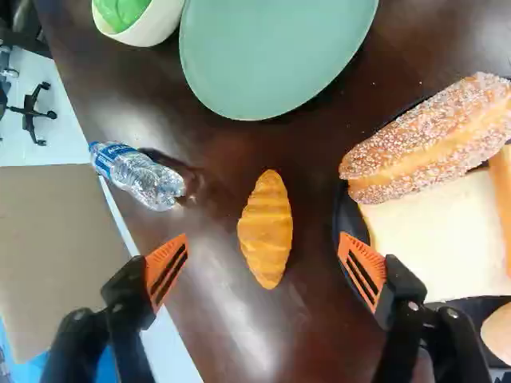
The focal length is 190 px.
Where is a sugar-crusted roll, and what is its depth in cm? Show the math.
Pixel: (427, 144)
Edge pixels: (412, 108), (454, 177)
Size in the image = √((454 - 412)² + (177 - 108)²) = 81 px
Actual size ≈ 5.8 cm
Depth = focal length · actual size / size in the image = 190 · 5.8 / 81 = 13.6 cm
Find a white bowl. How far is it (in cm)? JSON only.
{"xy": [157, 24], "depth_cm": 25.9}
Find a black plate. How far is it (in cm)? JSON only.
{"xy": [343, 215], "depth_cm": 20.5}
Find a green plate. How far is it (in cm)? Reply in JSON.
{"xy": [275, 57], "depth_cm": 22.9}
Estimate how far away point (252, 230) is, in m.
0.211
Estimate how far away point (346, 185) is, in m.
0.202
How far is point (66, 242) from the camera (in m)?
0.482
